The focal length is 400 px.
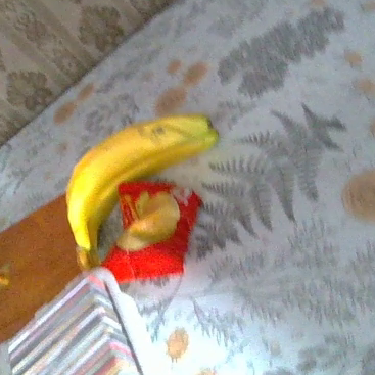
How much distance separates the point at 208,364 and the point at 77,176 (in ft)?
0.61

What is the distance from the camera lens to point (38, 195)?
18.66 inches

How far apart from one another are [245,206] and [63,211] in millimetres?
193

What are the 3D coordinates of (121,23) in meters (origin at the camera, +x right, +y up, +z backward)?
(-0.096, 0.238, -0.564)

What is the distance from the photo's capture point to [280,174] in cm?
32.1

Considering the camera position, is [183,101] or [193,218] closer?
[193,218]

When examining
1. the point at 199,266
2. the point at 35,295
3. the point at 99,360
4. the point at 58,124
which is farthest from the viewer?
the point at 58,124

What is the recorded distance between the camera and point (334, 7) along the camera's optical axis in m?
0.38

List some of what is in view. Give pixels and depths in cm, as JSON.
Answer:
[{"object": "red packet", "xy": [156, 233], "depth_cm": 31.5}, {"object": "orange-brown board", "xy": [24, 263], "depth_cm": 39.9}, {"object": "banana", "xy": [125, 166], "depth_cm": 35.4}]

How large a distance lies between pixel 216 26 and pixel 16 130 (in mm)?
350

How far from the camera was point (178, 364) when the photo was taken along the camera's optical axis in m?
0.29

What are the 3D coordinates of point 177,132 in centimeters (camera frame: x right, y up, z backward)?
(-0.9, 4.6, -33.1)

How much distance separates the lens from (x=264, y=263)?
29.2 cm

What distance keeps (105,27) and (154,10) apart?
7.6 cm

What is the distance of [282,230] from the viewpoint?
298 mm

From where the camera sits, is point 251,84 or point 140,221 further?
point 251,84

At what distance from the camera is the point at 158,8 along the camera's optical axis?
1.871 ft

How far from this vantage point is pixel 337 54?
350 mm
